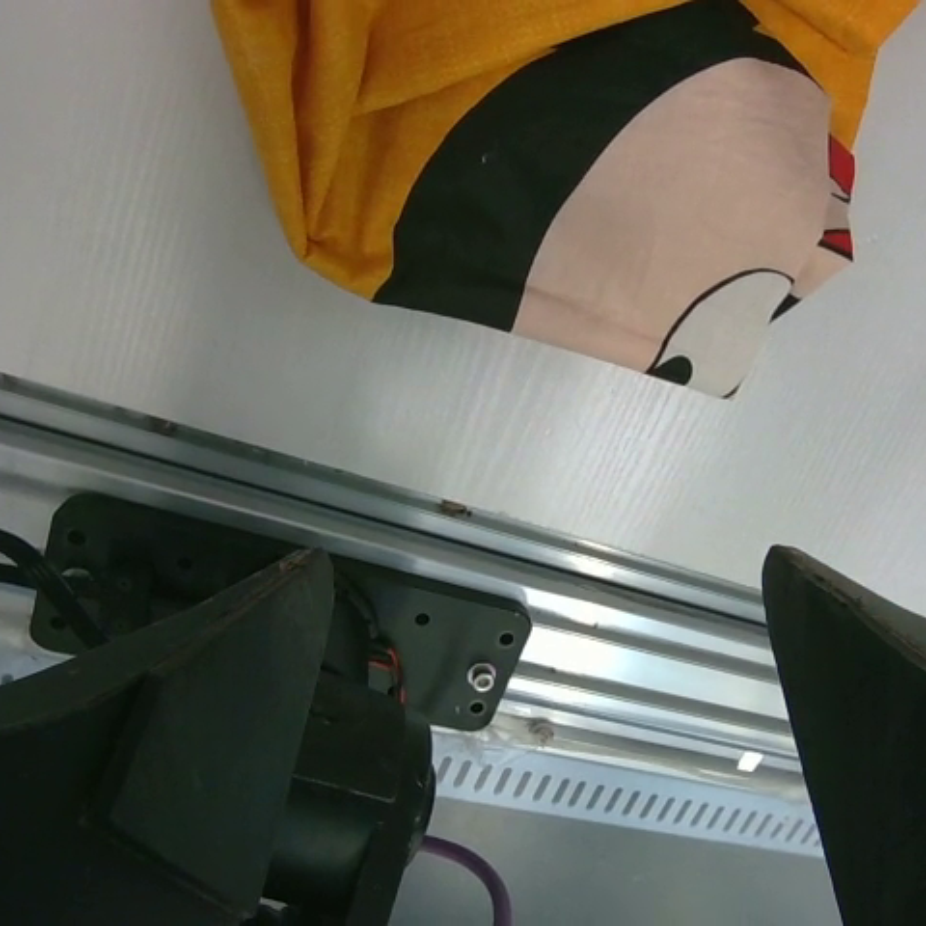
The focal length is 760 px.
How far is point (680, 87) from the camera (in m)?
0.237
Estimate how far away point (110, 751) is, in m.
0.075
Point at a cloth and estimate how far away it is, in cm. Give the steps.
Location: (600, 178)
Edges: (272, 197), (849, 197)
Apparent span = 849 - 272 = 577 px
Physical span ≈ 19.7 cm
Distance = focal length × physical span / apparent span = 760 × 19.7 / 577 = 25.9 cm
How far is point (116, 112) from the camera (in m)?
0.247
